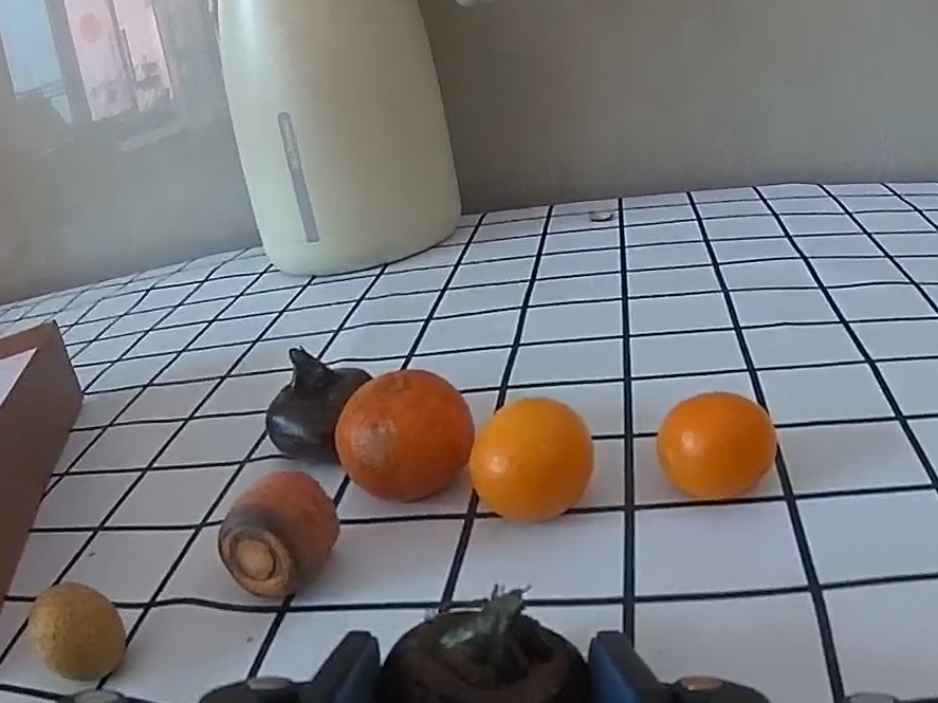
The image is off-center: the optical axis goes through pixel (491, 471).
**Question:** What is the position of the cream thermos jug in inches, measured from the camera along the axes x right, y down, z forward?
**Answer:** (-3.4, -7.9, 16.3)

